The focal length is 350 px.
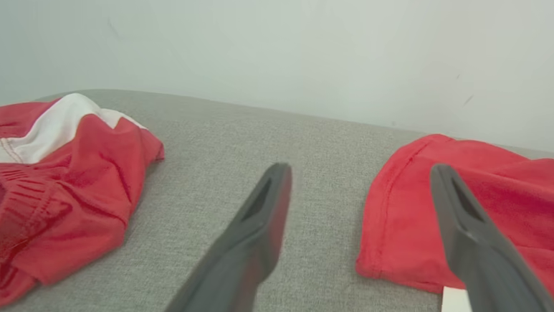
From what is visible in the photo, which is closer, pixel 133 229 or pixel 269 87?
pixel 133 229

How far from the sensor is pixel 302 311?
19.2 cm

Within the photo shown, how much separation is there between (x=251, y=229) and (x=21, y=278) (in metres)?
0.179

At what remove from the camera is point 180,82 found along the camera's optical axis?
0.632 m

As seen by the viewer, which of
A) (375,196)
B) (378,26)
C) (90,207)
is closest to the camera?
(90,207)

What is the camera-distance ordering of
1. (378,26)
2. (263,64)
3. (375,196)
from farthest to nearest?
(263,64) > (378,26) > (375,196)

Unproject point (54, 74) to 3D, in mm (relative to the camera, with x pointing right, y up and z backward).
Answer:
(-372, 137, -664)

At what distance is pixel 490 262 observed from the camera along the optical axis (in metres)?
0.065

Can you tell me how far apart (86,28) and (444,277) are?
0.643m

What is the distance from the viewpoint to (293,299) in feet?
0.652

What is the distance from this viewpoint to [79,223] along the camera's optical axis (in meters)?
0.213

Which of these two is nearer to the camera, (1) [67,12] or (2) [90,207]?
(2) [90,207]

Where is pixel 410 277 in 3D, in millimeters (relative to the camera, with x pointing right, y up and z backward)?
(80, -74, -196)

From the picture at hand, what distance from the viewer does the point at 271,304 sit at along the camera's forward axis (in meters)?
0.196

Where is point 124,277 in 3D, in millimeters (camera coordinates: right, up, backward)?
(-86, -70, -216)

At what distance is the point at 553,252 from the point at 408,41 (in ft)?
1.382

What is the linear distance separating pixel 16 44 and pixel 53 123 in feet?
1.589

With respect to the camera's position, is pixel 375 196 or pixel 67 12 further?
pixel 67 12

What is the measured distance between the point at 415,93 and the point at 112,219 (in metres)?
0.500

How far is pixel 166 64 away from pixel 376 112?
0.362 metres

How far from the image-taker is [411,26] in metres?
0.520

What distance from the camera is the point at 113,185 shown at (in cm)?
25.5

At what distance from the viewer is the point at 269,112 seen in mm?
420
